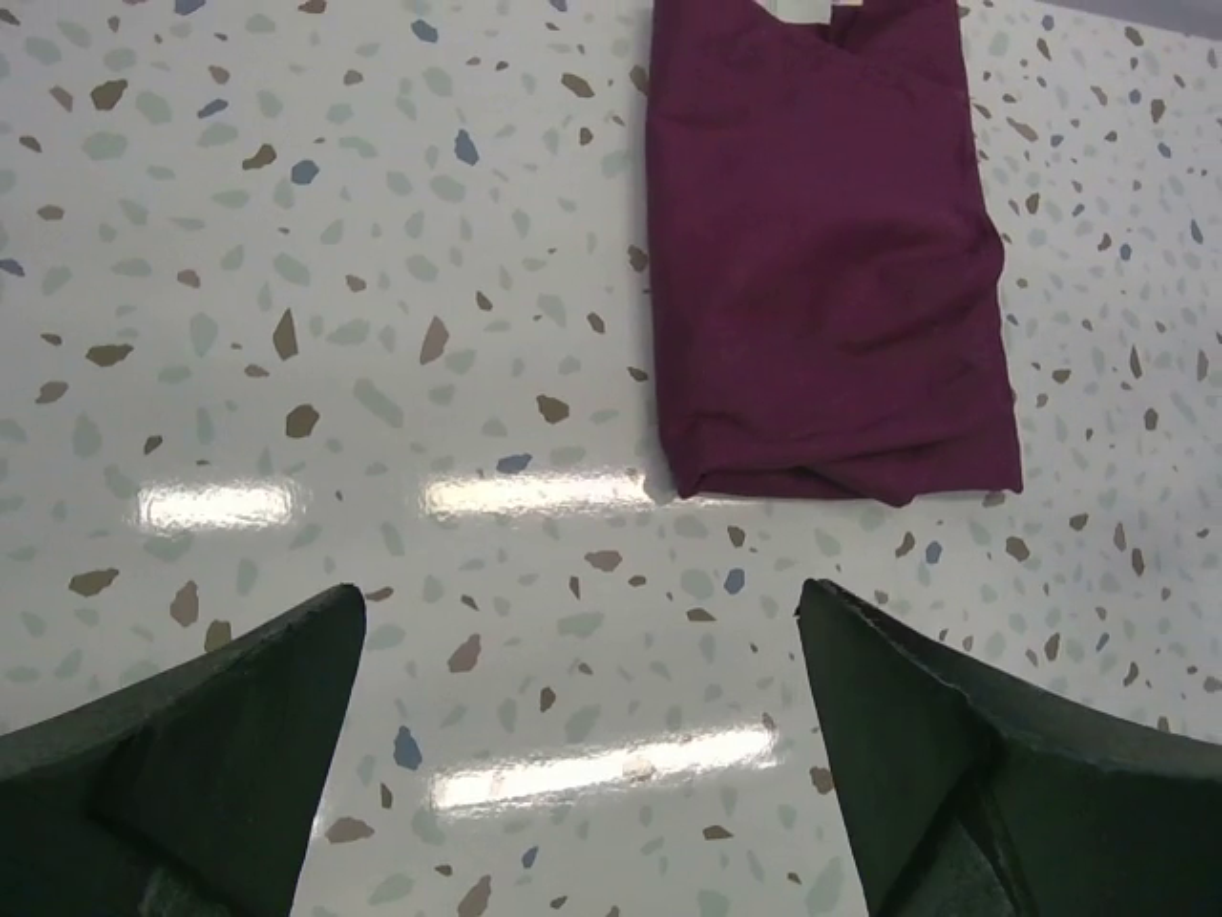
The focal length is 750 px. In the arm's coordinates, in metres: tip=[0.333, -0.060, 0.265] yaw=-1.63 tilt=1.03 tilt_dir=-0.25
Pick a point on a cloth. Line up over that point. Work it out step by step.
Cloth: at (825, 247)
Where the gripper would land: (457, 588)
Offset right in the picture ≈ 0.202 m
Offset up in the picture ≈ 0.197 m
Picture right, in the arm's axes = (cos(yaw), sin(yaw)) = (cos(-1.63), sin(-1.63)) = (-0.059, -0.998)
Picture up, in the arm's axes = (-sin(yaw), cos(yaw)) = (0.998, -0.059)
Move = offset right * picture right + offset up * picture up = 0.202 * (-0.059, -0.998) + 0.197 * (0.998, -0.059) = (0.185, -0.213) m
New position = tip + move = (0.333, -0.060) + (0.185, -0.213) = (0.518, -0.273) m
Length of the move = sqrt(0.185^2 + (-0.213)^2) = 0.282 m
Lined up to begin with (within 0.02 m)? 0.282 >= 0.02, so no
